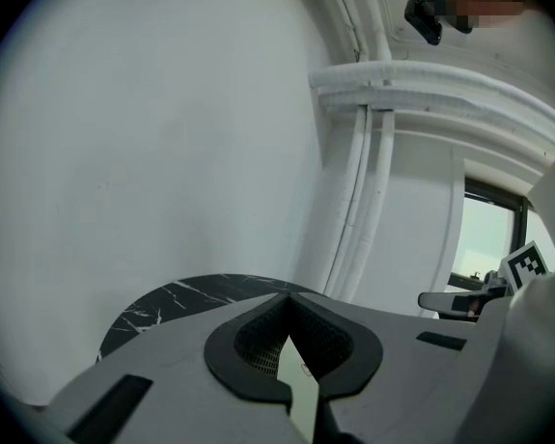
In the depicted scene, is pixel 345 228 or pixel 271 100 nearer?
pixel 271 100

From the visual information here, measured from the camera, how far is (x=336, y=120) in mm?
1080

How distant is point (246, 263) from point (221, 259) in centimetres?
15.8

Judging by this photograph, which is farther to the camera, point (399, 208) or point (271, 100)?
point (399, 208)

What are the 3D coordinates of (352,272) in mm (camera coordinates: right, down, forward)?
(438, 297, 765)

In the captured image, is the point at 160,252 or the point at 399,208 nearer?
the point at 160,252

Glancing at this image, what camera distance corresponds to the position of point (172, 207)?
392 millimetres

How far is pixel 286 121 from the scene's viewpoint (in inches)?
27.04

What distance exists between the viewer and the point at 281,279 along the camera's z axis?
1.046m

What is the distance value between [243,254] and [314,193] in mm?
751

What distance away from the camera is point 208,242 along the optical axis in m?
0.523

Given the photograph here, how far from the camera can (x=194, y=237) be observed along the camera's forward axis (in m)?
0.473

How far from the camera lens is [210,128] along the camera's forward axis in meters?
0.420

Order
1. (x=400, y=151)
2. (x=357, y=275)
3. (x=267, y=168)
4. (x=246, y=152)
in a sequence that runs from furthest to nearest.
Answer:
(x=400, y=151) → (x=357, y=275) → (x=267, y=168) → (x=246, y=152)

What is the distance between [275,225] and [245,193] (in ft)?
0.961

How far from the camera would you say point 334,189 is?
3.569 ft

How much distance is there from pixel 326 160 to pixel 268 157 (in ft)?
2.288

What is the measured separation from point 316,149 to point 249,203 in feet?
2.367

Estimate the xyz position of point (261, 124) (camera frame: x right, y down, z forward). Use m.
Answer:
(-0.075, -0.432, 0.572)

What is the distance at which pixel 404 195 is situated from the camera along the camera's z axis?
801 mm

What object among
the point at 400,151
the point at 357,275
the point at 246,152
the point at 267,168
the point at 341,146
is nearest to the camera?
the point at 246,152

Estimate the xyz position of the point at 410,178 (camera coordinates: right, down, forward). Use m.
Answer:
(0.932, -0.313, 0.780)

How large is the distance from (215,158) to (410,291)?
4.329ft
